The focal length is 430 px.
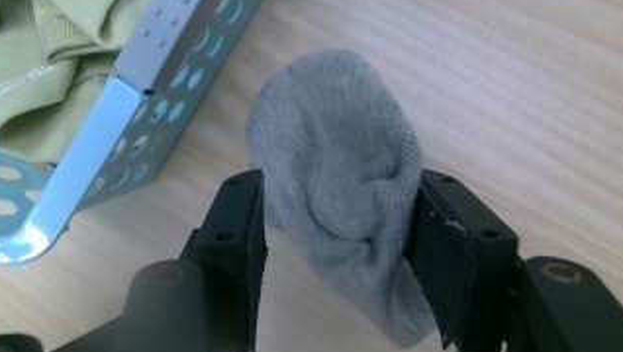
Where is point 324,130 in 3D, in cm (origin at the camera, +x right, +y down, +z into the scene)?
(0.4, -1.6, 15.3)

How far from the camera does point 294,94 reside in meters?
0.16

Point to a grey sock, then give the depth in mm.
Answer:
(345,188), 152 mm

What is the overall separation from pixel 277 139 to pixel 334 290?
0.07 meters

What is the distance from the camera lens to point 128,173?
16.2 cm

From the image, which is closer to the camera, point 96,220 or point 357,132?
point 357,132

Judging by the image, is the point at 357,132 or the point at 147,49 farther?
the point at 357,132

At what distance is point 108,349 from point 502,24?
0.17 metres

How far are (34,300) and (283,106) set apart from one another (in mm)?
169

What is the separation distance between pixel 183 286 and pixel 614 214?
174 mm

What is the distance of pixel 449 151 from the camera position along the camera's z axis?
176mm

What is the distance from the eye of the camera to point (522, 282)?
0.07 metres

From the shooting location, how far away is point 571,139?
0.555 feet

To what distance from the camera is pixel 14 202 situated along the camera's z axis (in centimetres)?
13.5

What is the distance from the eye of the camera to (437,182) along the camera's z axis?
10.3 cm

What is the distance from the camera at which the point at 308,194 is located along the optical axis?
15.9 centimetres

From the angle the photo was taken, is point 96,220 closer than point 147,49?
No

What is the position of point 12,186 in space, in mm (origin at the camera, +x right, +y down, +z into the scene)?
(-101, 4, 140)
